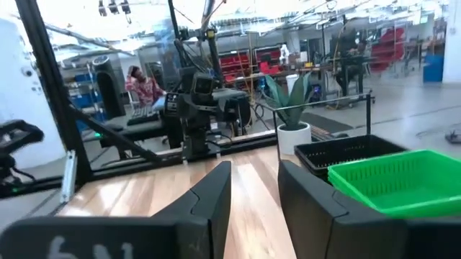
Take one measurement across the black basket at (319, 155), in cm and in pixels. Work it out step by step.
Real size ~ 16.3 cm
Edges: (303, 164), (404, 148)
Apparent size = sqrt((404 - 303)**2 + (164 - 148)**2) = 102 px
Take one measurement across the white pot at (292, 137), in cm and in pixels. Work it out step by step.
Real size ~ 9.8 cm
Edges: (278, 140), (310, 135)
Apparent size = sqrt((310 - 278)**2 + (140 - 135)**2) = 32 px
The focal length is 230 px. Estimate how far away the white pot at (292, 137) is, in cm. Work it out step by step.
Depth = focal length * real size / apparent size = 230 * 9.8 / 32 = 70.4 cm
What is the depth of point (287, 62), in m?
4.168
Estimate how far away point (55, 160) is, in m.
3.545
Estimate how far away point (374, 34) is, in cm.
418.9
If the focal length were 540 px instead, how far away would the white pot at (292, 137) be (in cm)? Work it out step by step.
Depth = focal length * real size / apparent size = 540 * 9.8 / 32 = 165.4 cm
